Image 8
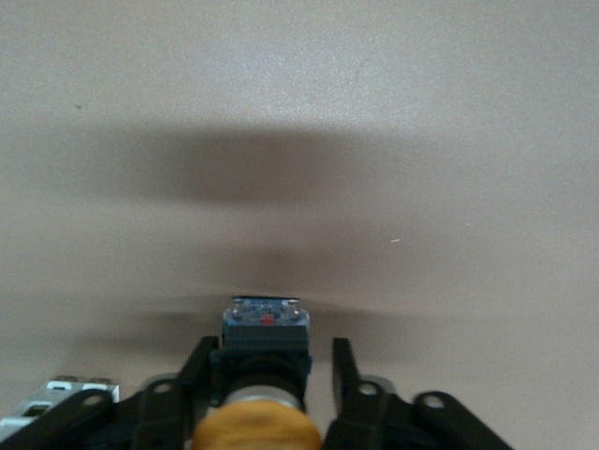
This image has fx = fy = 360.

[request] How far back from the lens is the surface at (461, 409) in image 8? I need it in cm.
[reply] 10.4
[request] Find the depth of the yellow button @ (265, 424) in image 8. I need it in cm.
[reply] 9.4
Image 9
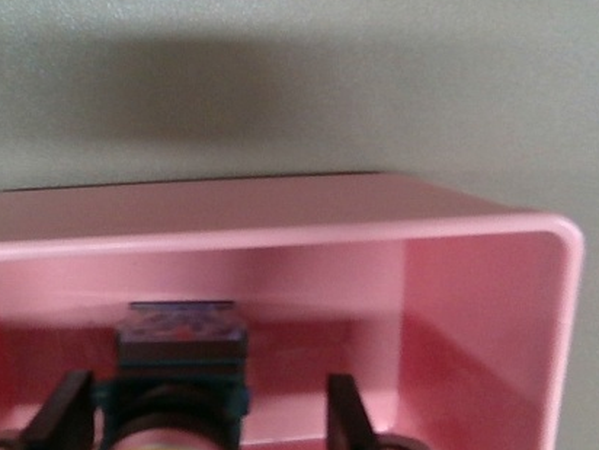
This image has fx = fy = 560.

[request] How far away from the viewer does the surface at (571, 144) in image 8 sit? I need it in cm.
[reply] 15.8
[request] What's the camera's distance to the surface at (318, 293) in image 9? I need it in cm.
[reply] 18.7
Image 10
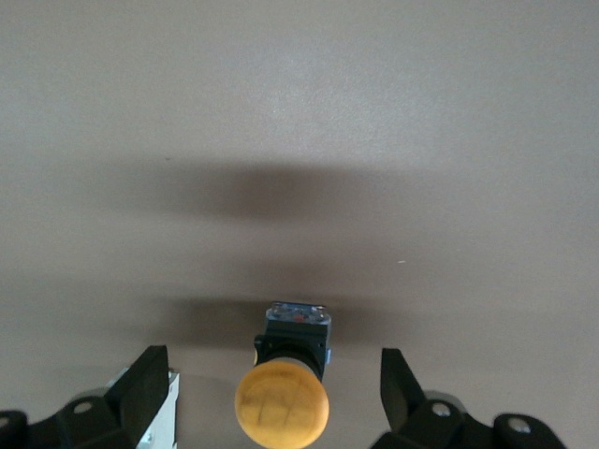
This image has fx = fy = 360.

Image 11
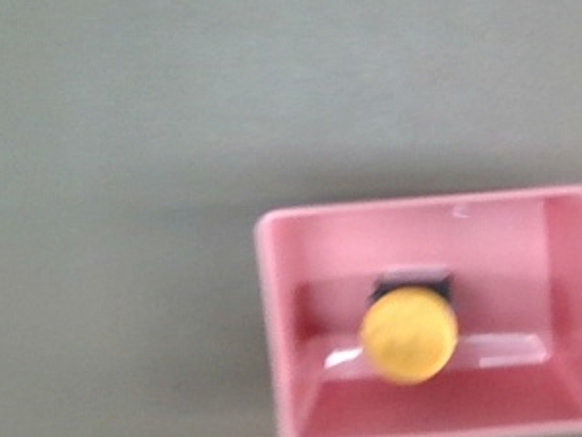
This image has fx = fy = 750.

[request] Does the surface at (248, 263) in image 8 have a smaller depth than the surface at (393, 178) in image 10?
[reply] Yes
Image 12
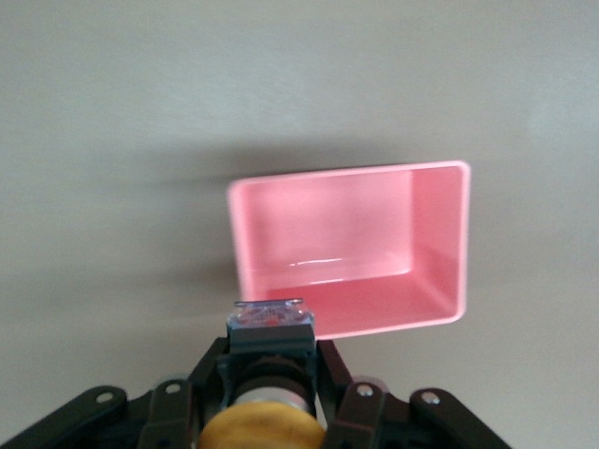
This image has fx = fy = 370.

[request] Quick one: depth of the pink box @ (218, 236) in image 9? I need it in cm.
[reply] 10.5
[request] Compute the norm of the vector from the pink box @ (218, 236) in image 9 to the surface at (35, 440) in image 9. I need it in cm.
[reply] 6.2
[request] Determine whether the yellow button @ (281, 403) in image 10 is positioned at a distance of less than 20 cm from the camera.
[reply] Yes
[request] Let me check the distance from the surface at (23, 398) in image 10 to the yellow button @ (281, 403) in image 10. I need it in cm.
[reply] 20.1
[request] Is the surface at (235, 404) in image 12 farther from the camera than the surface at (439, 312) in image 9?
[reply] No
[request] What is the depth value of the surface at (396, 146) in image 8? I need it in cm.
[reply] 15.6
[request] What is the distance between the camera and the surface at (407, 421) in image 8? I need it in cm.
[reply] 10.7
